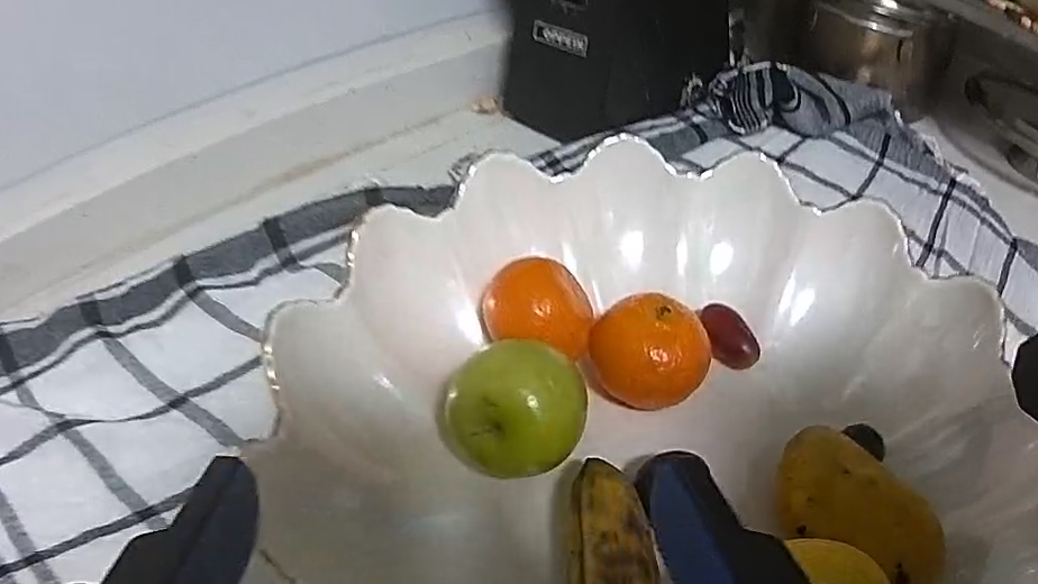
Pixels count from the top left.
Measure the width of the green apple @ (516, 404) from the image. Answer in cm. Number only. 4.7
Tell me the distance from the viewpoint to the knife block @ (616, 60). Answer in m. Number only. 0.386
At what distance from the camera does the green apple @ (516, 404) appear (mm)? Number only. 222
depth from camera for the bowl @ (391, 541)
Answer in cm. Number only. 21.4
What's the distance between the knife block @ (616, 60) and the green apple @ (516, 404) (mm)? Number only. 250
